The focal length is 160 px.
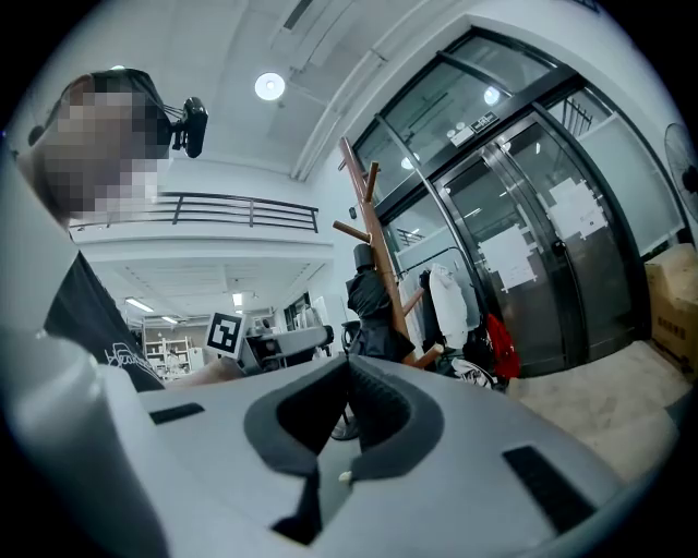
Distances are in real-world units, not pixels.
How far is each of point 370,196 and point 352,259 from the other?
6.850ft

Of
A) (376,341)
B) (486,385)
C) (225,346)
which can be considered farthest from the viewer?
(486,385)

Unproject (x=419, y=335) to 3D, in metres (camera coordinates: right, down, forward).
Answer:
(0.632, 0.540, 1.393)

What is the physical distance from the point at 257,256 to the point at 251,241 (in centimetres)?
26.3

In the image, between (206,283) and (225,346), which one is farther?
(206,283)

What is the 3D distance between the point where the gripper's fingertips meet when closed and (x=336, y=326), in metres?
2.525

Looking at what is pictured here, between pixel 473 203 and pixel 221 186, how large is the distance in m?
3.754

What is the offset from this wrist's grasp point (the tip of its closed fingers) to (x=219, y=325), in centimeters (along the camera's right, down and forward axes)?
(-17.8, 1.7, 8.7)

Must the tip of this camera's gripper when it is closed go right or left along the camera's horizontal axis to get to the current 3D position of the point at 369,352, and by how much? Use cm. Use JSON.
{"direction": "right", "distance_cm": 3.9}

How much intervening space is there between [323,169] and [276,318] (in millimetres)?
4862

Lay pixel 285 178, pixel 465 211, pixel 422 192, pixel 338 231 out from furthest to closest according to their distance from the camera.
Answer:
pixel 285 178
pixel 338 231
pixel 422 192
pixel 465 211

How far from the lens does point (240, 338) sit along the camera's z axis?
0.623ft

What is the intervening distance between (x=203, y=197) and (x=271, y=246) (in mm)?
1499

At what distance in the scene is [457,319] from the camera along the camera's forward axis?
1.268m

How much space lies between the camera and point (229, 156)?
246.0 cm

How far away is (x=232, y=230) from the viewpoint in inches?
79.41

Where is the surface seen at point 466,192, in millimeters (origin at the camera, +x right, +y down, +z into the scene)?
(1257, -907, 1456)

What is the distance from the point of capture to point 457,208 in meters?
1.556

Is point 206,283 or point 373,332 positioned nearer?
point 373,332

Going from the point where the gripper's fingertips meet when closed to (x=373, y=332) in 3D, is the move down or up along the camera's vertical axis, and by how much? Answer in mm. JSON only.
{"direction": "down", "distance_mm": 45}

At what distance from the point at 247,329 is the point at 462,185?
2151 millimetres

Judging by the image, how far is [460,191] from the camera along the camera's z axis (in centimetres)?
149.7

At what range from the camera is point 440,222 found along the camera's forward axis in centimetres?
174.7

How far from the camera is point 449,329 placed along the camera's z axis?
1159 mm

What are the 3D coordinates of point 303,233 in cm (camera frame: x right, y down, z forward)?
(-81.0, -74.2, 278.3)

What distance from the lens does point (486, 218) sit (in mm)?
1322
